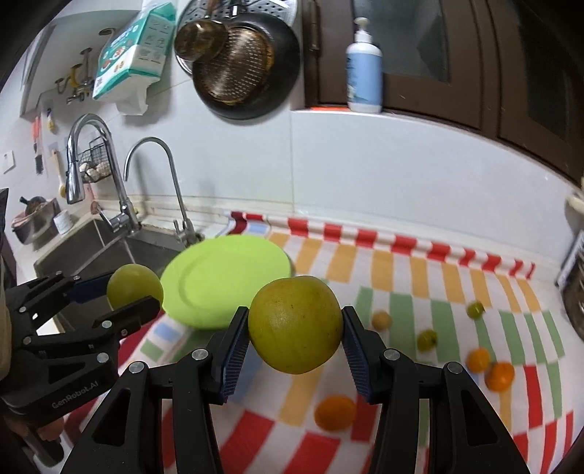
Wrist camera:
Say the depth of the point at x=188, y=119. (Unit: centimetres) around 40.8 cm
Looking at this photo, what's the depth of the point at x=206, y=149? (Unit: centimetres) around 44.3 cm
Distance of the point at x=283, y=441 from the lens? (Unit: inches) around 6.4 in
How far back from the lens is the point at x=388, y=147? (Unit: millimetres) around 327 mm
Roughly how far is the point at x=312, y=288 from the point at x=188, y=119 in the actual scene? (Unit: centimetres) around 50.9 cm
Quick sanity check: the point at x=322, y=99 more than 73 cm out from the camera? no
